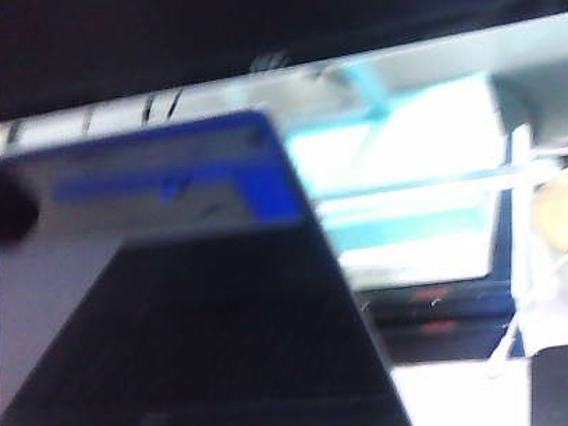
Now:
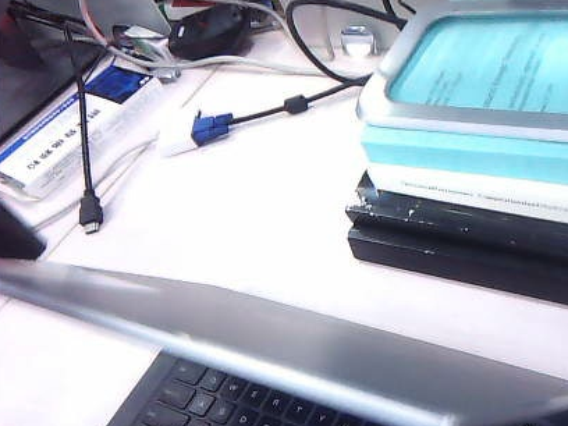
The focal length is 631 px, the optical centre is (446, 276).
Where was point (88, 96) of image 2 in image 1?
out of view
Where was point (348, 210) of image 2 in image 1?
hidden
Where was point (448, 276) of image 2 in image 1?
hidden
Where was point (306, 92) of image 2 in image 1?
hidden
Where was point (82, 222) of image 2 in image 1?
out of view
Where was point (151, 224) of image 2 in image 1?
out of view
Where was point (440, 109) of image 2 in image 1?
hidden
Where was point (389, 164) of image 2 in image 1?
hidden
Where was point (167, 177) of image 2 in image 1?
out of view
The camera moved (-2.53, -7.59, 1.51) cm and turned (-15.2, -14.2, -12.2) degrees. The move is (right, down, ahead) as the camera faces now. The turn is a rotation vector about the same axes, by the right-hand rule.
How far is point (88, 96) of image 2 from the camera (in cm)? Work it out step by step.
In image 1: out of view, so can't triangulate
Depth ≈ 74.2 cm
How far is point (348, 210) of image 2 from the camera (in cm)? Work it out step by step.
In image 1: hidden, so can't triangulate
Depth ≈ 48.2 cm
